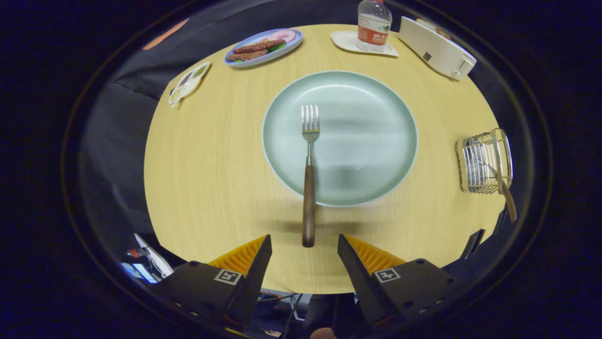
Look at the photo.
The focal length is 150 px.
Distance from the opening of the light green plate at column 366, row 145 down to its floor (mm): 22
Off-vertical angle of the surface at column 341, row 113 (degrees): 88
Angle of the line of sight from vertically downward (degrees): 13
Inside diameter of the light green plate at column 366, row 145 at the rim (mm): 206
